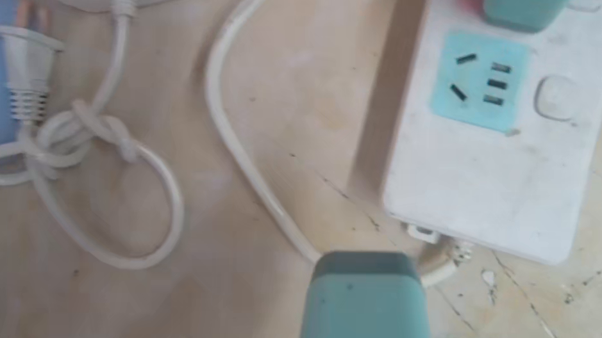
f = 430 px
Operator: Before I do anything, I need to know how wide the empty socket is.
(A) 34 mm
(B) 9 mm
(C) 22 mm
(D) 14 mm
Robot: A
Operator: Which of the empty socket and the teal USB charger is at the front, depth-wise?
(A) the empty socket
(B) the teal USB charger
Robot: B
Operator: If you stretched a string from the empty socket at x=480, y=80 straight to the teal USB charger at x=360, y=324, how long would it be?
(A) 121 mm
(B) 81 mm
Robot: A
